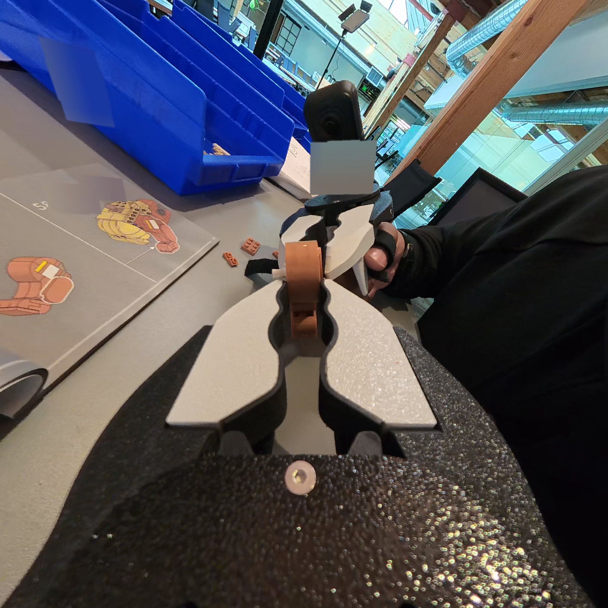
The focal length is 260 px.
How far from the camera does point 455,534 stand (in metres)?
0.042

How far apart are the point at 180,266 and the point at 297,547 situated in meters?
0.209

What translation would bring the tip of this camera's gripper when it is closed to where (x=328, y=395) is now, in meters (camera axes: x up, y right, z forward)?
(-0.036, 0.007, -0.073)

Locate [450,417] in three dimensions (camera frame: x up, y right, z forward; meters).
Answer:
(-0.028, 0.037, 0.064)

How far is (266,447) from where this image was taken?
0.157 metres

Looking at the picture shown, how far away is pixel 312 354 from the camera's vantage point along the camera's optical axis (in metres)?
0.233

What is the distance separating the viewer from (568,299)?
231 millimetres

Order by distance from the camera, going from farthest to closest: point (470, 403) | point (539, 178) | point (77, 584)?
point (539, 178), point (470, 403), point (77, 584)

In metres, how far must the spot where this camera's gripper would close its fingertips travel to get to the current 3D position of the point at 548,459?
0.235

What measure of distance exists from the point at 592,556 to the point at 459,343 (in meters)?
0.185

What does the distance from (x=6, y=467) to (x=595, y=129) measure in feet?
12.007

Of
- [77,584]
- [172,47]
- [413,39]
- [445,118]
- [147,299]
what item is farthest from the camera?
[413,39]

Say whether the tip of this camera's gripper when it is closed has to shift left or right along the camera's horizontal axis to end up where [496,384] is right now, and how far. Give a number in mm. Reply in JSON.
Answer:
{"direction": "right", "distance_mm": 190}

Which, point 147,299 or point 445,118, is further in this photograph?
point 445,118

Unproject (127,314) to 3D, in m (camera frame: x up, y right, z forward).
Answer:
(-0.007, -0.111, 0.160)

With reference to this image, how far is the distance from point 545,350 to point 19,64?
0.591m

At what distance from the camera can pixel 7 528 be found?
91 millimetres

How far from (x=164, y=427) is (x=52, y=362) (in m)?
0.108

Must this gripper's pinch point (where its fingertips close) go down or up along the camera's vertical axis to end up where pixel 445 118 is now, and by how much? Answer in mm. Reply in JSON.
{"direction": "up", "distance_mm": 972}

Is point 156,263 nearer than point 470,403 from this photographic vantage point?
No

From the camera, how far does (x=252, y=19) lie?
4802mm

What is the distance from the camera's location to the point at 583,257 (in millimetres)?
238

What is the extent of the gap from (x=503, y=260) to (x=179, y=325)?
0.368m

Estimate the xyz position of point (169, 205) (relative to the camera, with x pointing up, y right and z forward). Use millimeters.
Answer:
(102, -138, 262)

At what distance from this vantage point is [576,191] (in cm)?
28.5

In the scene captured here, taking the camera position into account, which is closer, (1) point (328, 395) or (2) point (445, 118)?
(1) point (328, 395)

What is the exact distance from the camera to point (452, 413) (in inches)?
2.56
